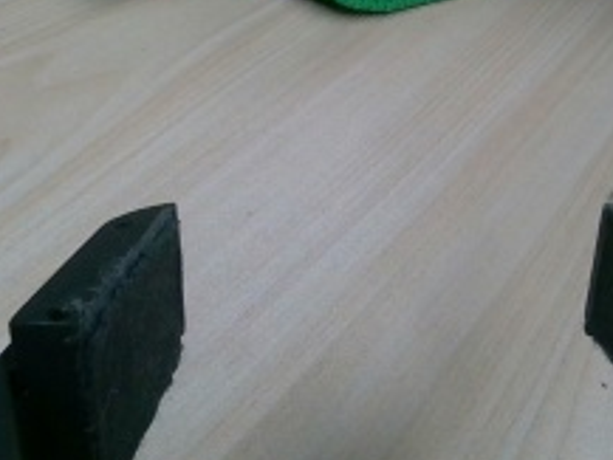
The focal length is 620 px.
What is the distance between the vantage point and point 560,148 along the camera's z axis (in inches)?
7.61

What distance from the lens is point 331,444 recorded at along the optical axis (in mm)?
137

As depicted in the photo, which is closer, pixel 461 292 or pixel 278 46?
pixel 461 292

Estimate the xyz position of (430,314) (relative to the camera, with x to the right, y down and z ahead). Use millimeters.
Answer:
(32, 21, 156)

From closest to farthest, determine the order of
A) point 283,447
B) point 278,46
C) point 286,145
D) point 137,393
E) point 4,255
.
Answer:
point 137,393, point 283,447, point 4,255, point 286,145, point 278,46

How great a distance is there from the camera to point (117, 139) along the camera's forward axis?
0.588 feet

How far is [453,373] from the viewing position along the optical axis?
0.148m

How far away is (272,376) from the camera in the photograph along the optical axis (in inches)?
5.67

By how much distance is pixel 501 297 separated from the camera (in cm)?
16.1

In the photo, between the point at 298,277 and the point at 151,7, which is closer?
the point at 298,277

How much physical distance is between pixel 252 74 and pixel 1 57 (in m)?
0.078

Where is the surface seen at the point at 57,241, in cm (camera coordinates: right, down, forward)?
(-6.3, 0.3, 15.9)

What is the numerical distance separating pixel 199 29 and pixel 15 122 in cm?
6.7

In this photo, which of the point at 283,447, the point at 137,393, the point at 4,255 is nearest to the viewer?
the point at 137,393

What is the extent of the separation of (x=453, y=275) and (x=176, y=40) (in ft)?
0.392

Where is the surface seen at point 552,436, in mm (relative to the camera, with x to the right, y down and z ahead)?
(57, 48, 141)

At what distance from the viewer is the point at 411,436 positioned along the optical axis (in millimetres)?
139

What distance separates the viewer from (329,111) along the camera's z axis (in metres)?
0.193

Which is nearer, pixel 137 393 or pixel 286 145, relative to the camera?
pixel 137 393

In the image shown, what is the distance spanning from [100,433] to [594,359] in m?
0.127

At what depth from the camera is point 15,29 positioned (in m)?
0.201

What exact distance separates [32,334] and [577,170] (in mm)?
170
